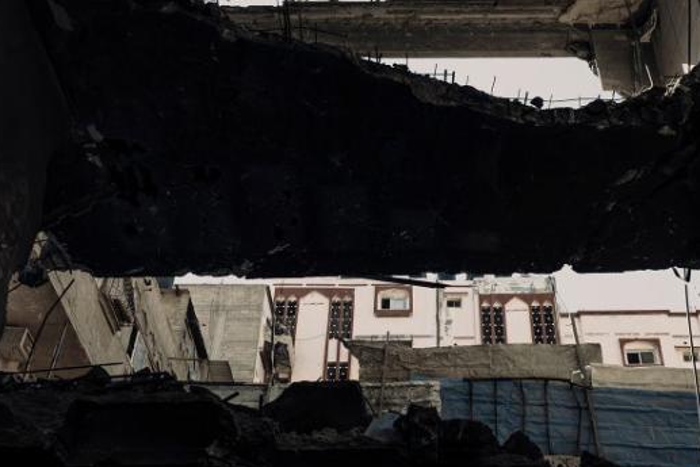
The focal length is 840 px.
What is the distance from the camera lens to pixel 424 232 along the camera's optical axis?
19.6ft

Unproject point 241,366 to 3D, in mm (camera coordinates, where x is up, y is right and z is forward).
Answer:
(-5753, -4647, 36758)

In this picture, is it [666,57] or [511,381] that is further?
[511,381]

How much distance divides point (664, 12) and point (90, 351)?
820cm

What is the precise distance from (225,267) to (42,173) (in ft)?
5.40

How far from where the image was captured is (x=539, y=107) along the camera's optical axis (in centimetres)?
526

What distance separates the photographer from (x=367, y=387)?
17.3 meters

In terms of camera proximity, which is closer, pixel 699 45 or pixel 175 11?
pixel 175 11

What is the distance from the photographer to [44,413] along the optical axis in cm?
288

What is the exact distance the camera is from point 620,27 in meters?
10.5

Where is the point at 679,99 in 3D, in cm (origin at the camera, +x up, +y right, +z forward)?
(87, 215, 535)

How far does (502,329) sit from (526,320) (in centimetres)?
146

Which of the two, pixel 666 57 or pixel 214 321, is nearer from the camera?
pixel 666 57

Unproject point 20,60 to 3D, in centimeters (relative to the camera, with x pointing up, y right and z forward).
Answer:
(92, -174, 458)

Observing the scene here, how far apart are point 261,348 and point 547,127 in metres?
35.6

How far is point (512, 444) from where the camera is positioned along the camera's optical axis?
3250 millimetres

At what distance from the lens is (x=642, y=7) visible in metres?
10.0

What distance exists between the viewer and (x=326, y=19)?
11.0 metres

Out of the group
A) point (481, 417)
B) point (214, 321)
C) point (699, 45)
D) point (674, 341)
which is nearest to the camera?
point (699, 45)

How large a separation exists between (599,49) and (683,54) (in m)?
1.80

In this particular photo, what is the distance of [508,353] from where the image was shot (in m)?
18.5

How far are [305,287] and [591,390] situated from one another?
1413 inches

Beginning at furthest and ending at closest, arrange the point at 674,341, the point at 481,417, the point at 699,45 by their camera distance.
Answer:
the point at 674,341 → the point at 481,417 → the point at 699,45
